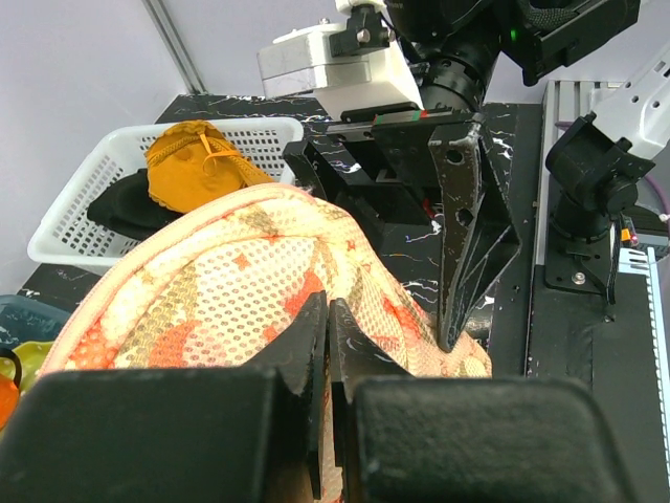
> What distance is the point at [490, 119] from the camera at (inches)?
26.3 in
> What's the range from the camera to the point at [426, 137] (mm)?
202 mm
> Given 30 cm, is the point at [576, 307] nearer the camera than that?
No
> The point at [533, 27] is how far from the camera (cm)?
23.7 cm
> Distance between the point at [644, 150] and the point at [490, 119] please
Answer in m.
0.315 m
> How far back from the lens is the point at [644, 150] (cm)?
38.2 cm
